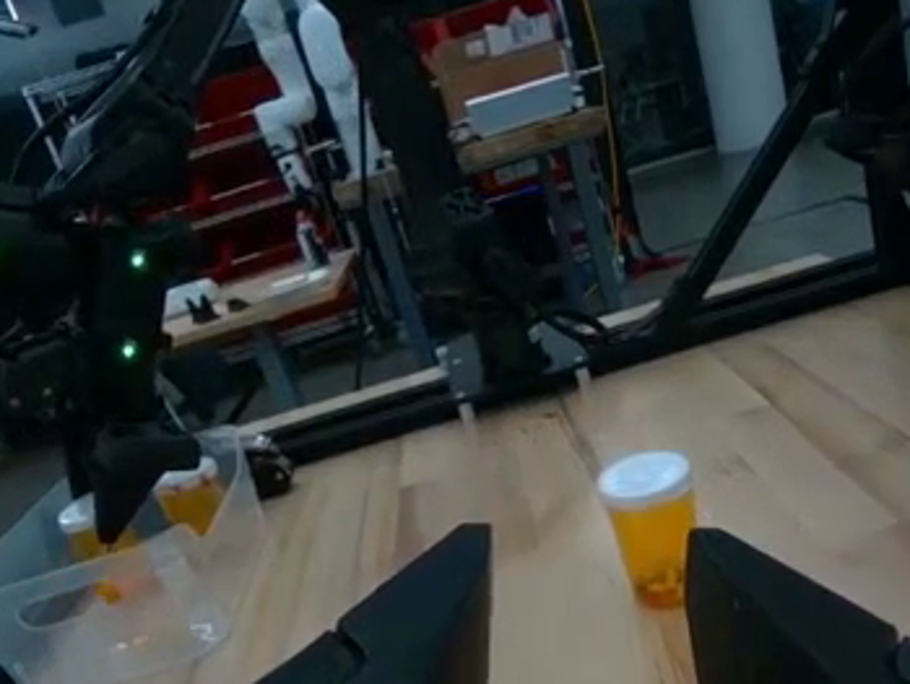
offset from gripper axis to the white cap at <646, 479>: Right 4 centimeters / down 11 centimeters.
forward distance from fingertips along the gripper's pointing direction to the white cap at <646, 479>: 27 centimeters.
